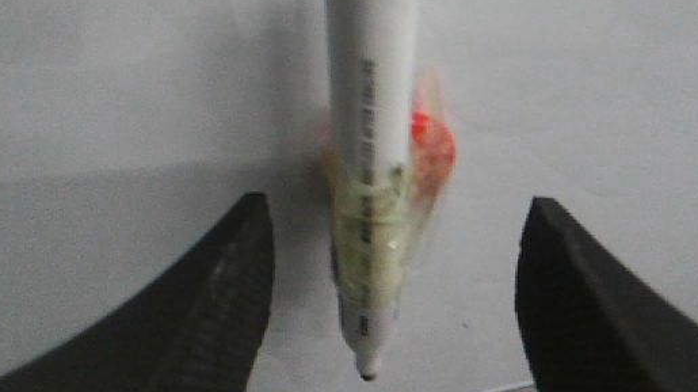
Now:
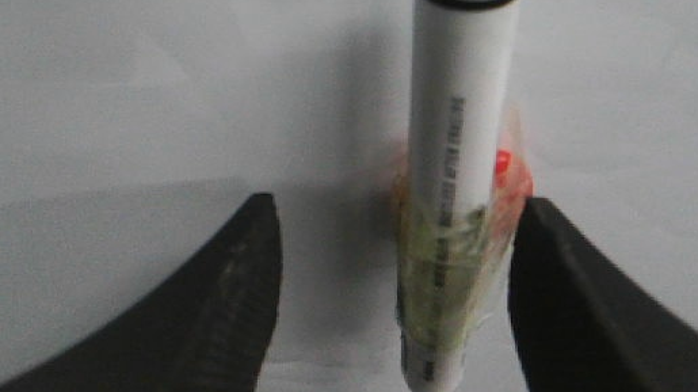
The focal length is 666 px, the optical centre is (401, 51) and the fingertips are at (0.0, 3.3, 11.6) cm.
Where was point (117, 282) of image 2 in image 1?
[69, 265]
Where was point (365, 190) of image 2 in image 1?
[295, 158]
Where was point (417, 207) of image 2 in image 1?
[342, 168]
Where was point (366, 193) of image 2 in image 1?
[296, 160]
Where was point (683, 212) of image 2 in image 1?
[607, 176]
